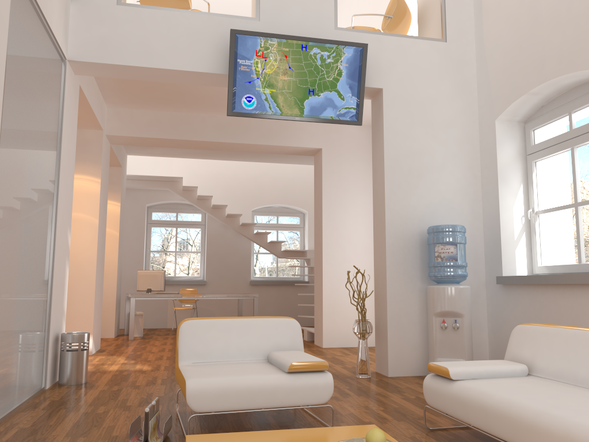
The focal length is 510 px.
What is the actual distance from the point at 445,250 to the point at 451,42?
2.42 metres

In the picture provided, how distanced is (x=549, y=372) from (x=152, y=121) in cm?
607

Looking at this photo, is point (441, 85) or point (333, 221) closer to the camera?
point (441, 85)

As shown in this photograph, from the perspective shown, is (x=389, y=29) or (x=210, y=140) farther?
(x=210, y=140)

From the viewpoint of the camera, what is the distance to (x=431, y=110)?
554 centimetres

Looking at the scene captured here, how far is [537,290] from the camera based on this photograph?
15.2ft

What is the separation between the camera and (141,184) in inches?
409

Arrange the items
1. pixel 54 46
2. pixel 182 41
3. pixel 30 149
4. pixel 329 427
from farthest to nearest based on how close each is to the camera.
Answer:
1. pixel 182 41
2. pixel 54 46
3. pixel 30 149
4. pixel 329 427

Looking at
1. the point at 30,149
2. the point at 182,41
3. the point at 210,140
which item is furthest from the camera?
the point at 210,140

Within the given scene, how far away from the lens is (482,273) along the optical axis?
17.8ft

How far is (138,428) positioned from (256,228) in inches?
347

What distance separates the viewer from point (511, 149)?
210 inches

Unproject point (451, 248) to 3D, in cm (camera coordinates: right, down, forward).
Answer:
(151, 27, 492)

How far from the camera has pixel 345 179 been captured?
784 cm

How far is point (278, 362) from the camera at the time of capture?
11.0 feet

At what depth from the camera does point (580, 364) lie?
9.09 feet

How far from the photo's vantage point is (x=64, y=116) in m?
4.74

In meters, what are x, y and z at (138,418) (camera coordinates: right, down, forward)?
(-0.92, 1.17, 3.02)

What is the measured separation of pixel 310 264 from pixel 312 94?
17.9 feet

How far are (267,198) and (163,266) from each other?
11.4ft

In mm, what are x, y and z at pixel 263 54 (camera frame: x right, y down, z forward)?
(-306, -1620, 4980)

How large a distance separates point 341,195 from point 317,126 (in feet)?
3.72

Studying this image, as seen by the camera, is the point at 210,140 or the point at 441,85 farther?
the point at 210,140
